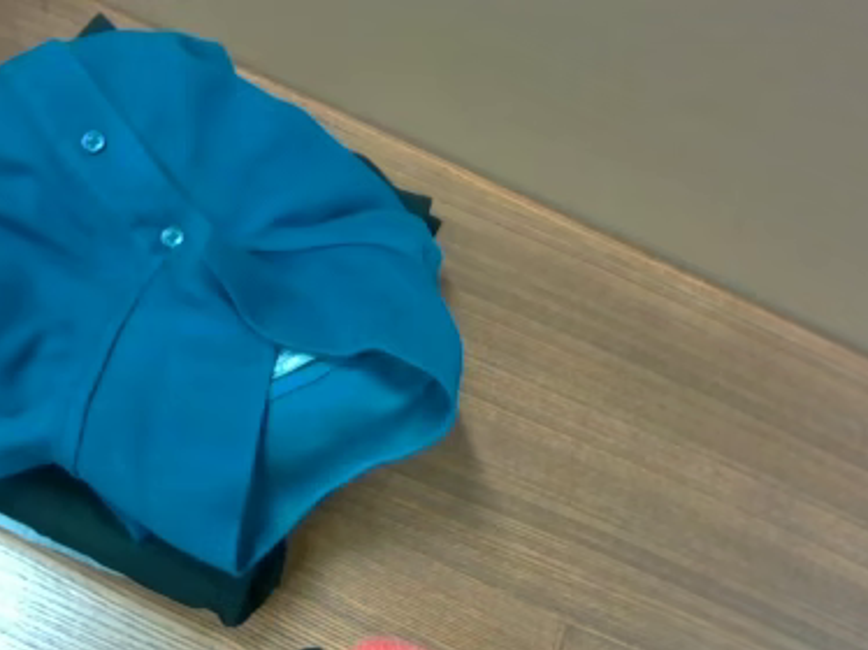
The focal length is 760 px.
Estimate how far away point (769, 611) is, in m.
0.434
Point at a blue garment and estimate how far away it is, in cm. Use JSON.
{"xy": [163, 302], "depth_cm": 33.2}
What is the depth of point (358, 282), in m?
0.350
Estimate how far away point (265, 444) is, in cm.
32.1
